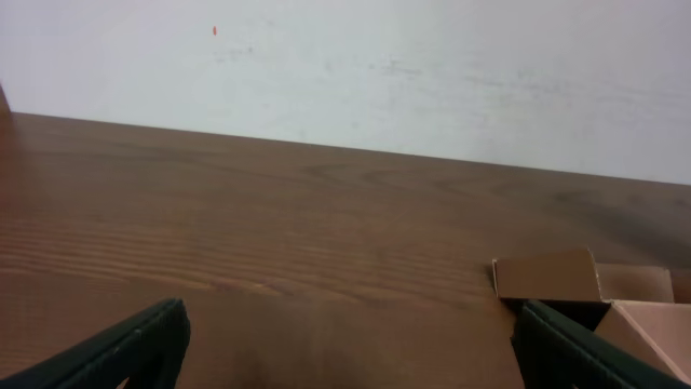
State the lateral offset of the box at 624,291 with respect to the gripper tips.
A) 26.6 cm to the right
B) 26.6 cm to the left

A) 26.6 cm to the right

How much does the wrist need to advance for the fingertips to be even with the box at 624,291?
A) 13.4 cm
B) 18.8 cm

B) 18.8 cm

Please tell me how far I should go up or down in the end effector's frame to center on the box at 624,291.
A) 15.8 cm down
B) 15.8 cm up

A) 15.8 cm down

